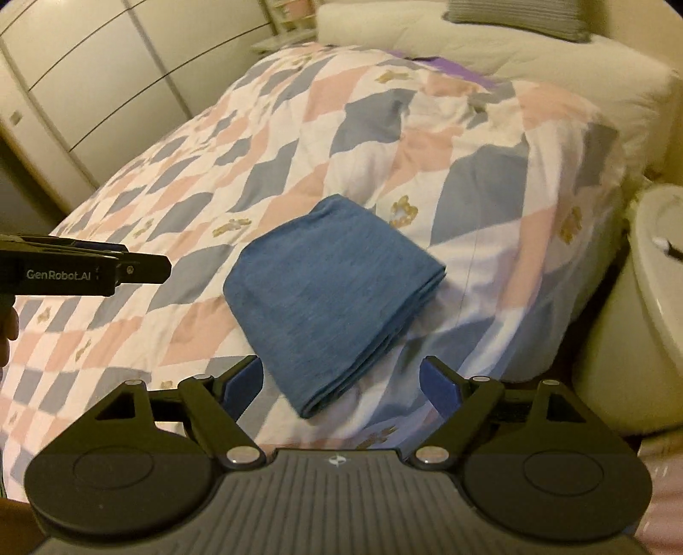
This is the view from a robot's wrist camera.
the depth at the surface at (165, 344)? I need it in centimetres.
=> Maybe 48cm.
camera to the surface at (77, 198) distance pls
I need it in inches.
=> 65in or so.
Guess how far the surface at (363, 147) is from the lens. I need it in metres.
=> Approximately 0.51m.
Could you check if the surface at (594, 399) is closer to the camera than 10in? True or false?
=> False
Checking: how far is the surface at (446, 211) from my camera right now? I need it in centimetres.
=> That's 41cm.
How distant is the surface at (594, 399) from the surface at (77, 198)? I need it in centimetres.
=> Close to 293cm.
